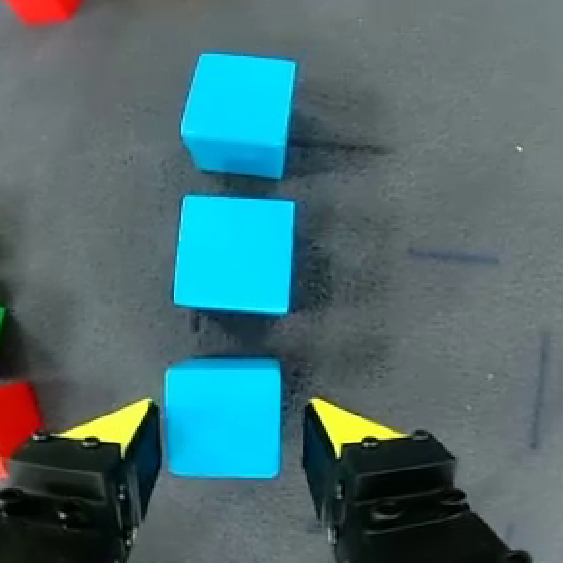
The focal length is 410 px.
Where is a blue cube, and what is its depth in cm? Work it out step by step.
Position in the image: (240, 103)
Edges: (185, 108), (291, 120)
Span in the image = √((291 − 185)² + (120 − 108)²) = 107 px
Physical span ≈ 3.1 cm
Depth = focal length × physical span / span in the image = 410 × 3.1 / 107 = 11.9 cm
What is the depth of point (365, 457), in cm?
6.8
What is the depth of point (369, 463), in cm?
6.6
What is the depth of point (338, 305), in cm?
13.0
